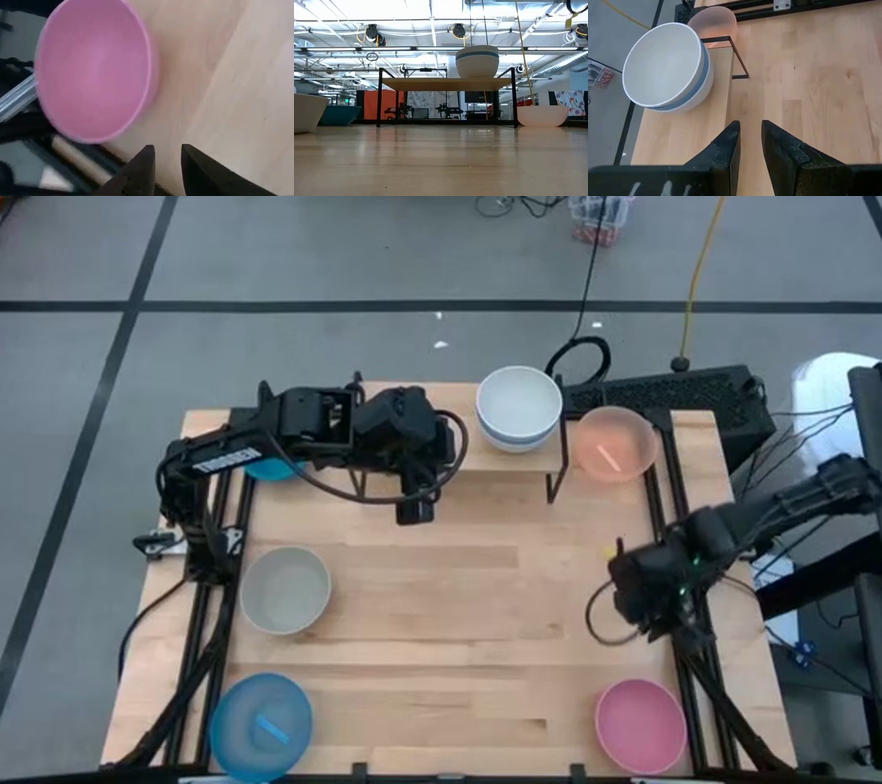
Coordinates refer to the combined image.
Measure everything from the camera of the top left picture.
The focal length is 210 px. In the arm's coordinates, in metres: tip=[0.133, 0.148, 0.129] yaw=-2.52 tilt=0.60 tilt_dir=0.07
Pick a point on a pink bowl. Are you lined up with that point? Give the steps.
Pink bowl: at (96, 66)
Where the gripper would land if lowered vertically: (219, 128)
Gap right in the picture ~ -0.145 m
Gap up in the picture ~ 0.072 m
Picture right, in the arm's axes = (cos(yaw), sin(yaw)) = (cos(-2.52), sin(-2.52)) = (-0.813, -0.582)
Picture up, in the arm's axes = (-sin(yaw), cos(yaw)) = (0.582, -0.813)
Move = gap right * picture right + gap up * picture up = -0.145 * (-0.813, -0.582) + 0.072 * (0.582, -0.813) = (0.160, 0.026) m
Goal = tip + move = (0.133, 0.148) + (0.160, 0.026) = (0.293, 0.174) m
Distance to move = sqrt(0.160**2 + 0.026**2) = 0.162 m
Lined up (within 0.02 m)? 0.162 >= 0.02, so no
